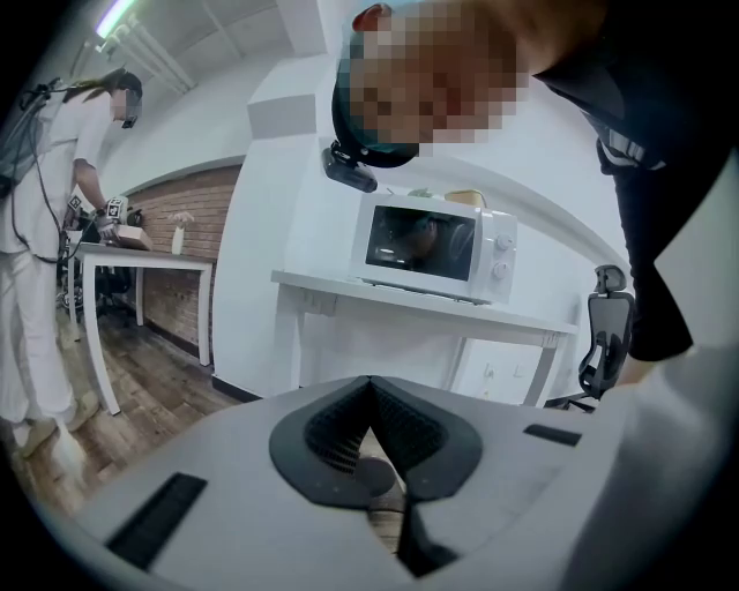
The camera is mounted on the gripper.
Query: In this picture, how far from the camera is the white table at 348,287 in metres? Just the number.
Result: 0.307
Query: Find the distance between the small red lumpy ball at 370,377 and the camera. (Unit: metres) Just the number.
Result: not visible
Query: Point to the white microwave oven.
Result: 432,245
